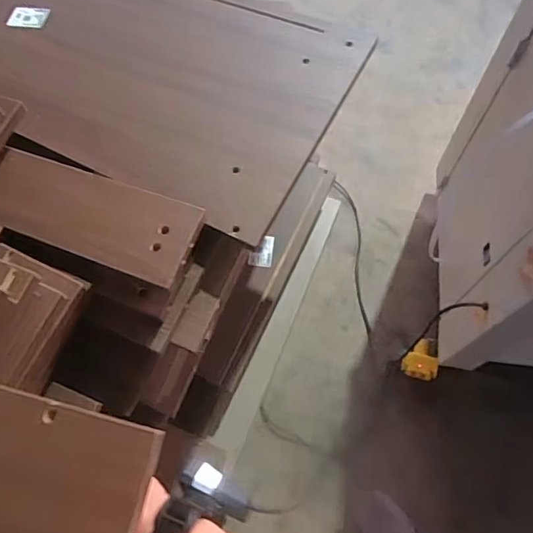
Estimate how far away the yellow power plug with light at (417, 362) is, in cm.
121.0
